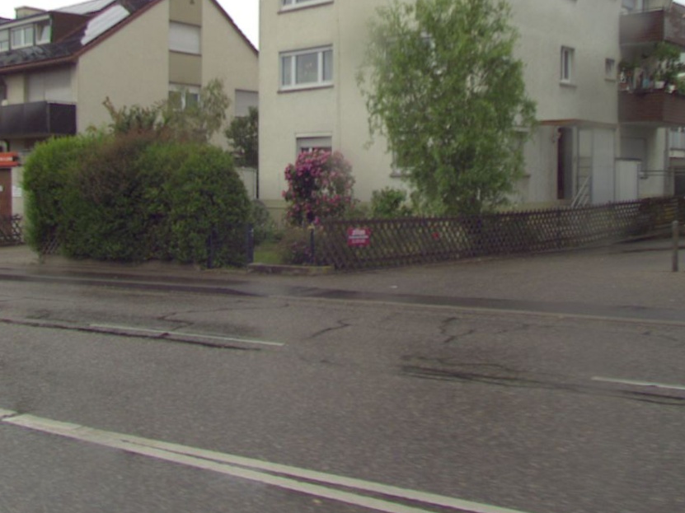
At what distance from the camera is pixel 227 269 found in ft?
52.0

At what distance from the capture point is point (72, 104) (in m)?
31.2

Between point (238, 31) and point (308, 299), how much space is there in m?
28.0

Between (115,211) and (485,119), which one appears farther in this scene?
(485,119)

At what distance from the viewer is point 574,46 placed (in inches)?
1050

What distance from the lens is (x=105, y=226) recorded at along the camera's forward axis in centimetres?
1674

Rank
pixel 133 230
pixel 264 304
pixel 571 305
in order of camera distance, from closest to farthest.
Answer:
1. pixel 571 305
2. pixel 264 304
3. pixel 133 230

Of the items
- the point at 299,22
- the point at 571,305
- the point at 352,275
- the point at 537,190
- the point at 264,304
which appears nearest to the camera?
the point at 571,305

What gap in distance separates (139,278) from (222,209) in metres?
2.38

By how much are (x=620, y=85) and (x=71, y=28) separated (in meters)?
22.8

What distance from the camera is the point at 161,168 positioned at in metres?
16.1

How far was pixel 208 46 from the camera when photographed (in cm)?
3613

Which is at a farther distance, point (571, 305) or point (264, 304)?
point (264, 304)

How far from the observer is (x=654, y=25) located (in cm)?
2840

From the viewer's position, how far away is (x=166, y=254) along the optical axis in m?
16.3

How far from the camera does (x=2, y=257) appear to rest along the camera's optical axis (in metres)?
21.4

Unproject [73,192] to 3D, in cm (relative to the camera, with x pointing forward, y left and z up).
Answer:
(1718, 575, 132)

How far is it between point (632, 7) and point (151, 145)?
817 inches

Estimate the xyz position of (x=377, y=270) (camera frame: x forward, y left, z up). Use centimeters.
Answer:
(1504, -62, -23)

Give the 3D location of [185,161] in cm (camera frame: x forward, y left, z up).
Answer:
(1603, 312, 183)

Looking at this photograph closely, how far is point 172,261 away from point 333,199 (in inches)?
329

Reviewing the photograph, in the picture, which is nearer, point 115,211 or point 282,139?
point 115,211

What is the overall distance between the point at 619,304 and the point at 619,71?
68.8ft
